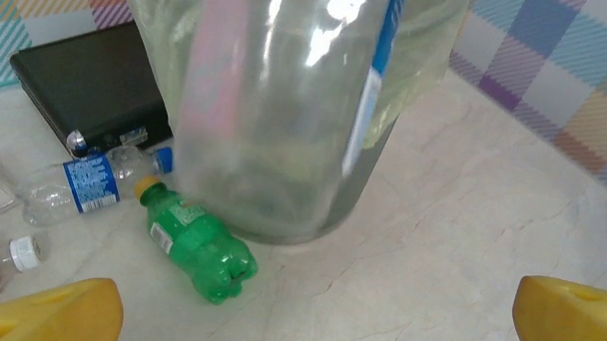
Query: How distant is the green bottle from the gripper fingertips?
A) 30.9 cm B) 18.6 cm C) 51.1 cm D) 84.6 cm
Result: A
